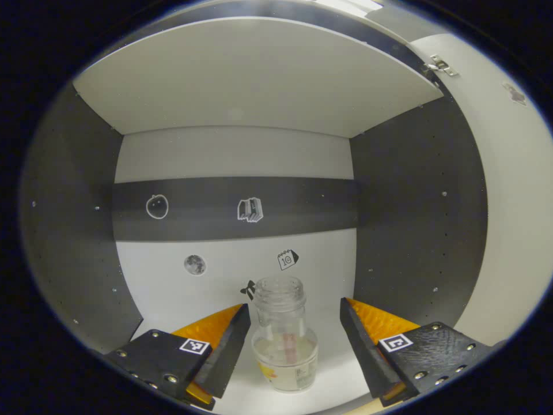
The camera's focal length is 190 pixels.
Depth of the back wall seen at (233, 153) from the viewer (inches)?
12.4
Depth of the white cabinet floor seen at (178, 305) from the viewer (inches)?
10.3
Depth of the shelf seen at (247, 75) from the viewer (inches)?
7.1
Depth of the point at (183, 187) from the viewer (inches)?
11.2
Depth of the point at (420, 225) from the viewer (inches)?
8.9
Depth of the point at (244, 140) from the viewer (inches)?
12.7
